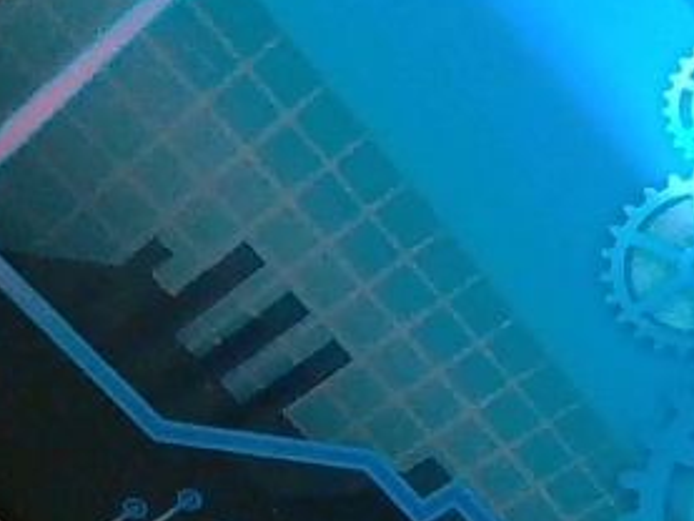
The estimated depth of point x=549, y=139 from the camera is 573 millimetres.
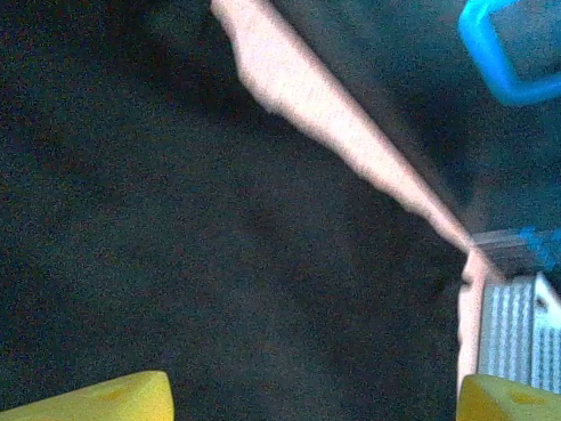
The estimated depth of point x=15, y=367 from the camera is 233 millimetres.
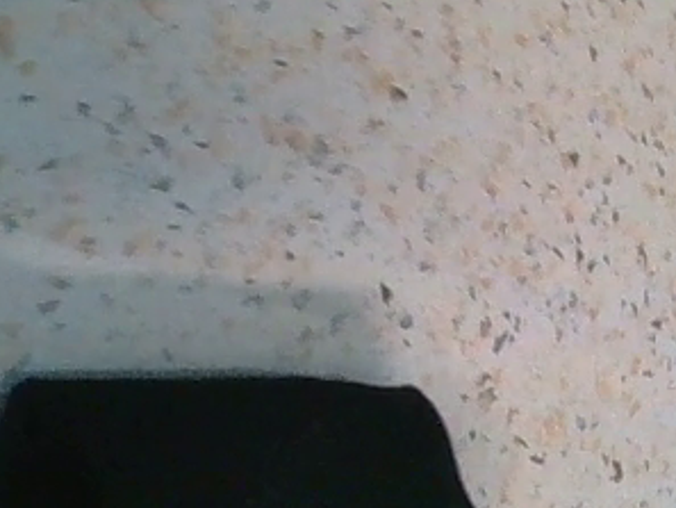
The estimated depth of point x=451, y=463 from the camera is 135 millimetres.
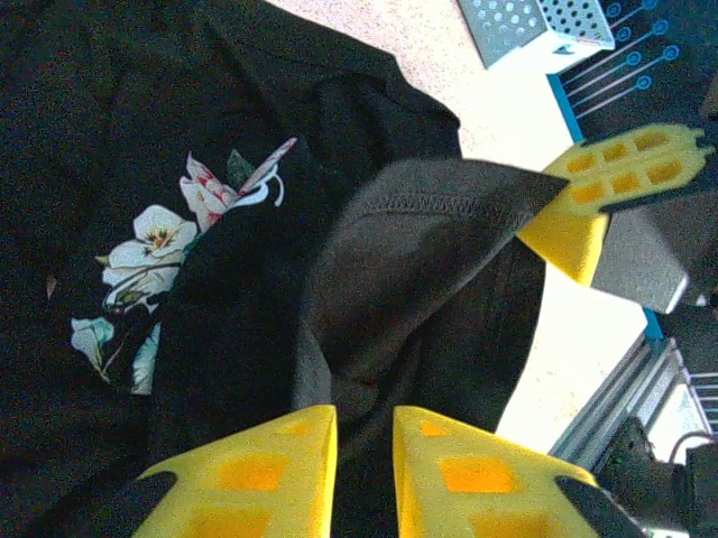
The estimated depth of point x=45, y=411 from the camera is 159 millimetres.
